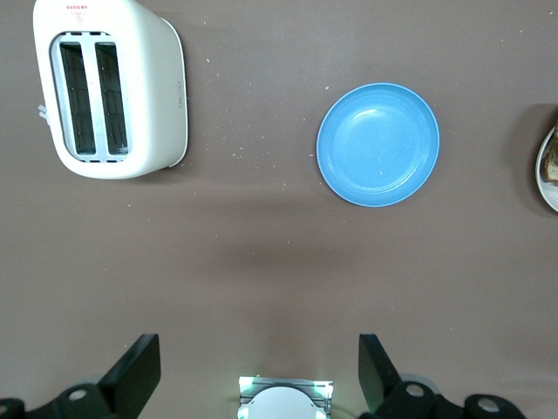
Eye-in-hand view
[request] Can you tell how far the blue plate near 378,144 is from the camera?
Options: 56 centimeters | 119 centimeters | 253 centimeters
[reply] 56 centimeters
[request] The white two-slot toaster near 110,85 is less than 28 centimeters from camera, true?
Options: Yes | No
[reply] No
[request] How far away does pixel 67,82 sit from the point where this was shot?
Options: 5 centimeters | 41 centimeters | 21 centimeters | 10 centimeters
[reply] 41 centimeters
